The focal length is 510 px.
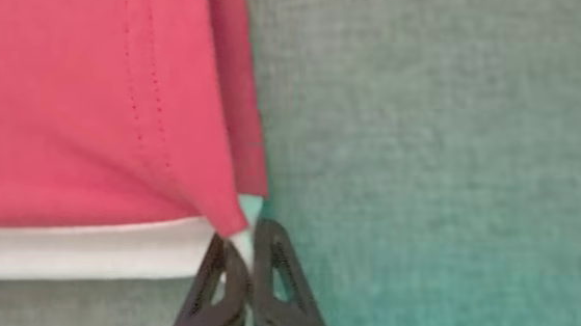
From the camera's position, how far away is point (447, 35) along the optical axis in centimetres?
12.8

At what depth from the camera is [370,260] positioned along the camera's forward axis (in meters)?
0.119

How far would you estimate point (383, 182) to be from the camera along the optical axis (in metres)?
0.122

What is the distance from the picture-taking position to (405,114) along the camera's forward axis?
124mm

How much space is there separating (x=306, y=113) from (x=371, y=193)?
25 millimetres

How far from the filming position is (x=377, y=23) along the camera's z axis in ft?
0.433

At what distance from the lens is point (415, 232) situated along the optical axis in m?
0.117

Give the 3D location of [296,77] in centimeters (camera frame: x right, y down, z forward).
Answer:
(0.1, -2.1, 13.1)

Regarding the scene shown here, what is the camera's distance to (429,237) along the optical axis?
11.6 cm

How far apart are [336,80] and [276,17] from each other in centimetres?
2.3

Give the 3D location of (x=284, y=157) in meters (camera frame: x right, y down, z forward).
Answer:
(-0.002, -0.001, 0.127)

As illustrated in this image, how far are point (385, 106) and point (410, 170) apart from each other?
0.67 inches

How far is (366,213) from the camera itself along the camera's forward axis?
0.397 ft

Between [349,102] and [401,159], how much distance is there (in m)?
0.019

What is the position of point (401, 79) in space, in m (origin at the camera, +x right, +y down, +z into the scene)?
(0.026, -0.020, 0.127)

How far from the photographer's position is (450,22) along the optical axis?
0.421ft
